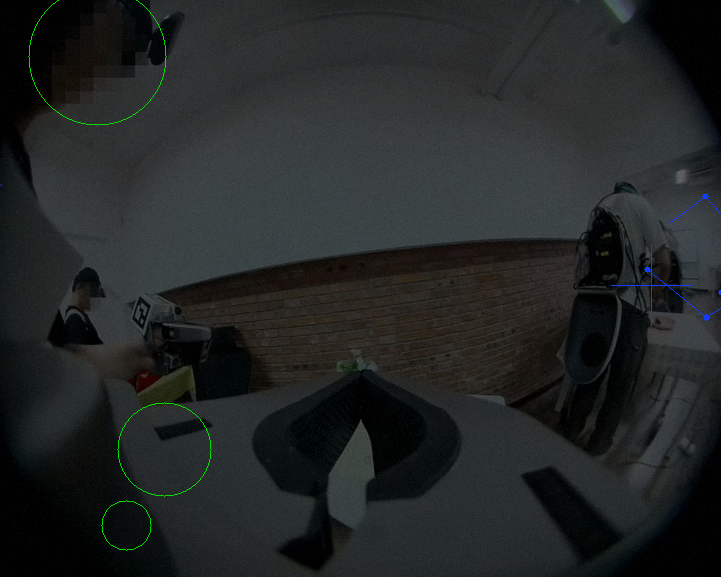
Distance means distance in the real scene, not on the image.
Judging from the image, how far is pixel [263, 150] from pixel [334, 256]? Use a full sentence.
The direct distance between pixel [263, 150] and pixel [334, 256] works out to 0.831 m.
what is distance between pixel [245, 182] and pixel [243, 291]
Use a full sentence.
distance from pixel [245, 182] to pixel [243, 291] is roughly 0.691 m
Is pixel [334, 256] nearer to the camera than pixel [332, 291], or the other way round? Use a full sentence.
In this photo, of pixel [332, 291] and pixel [334, 256], the one closer to the camera is pixel [334, 256].
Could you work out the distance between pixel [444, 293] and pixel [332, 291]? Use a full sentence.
Pixel [332, 291] lies at a distance from pixel [444, 293] of about 0.678 m.
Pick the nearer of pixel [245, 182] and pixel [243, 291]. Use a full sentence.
Out of pixel [245, 182] and pixel [243, 291], closest to the camera is pixel [245, 182].
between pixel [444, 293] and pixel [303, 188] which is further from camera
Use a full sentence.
Between pixel [444, 293] and pixel [303, 188], the one lying at greater depth is pixel [444, 293].
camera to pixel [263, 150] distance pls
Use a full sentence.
Along the camera's viewing axis, pixel [263, 150] is 0.792 m out.
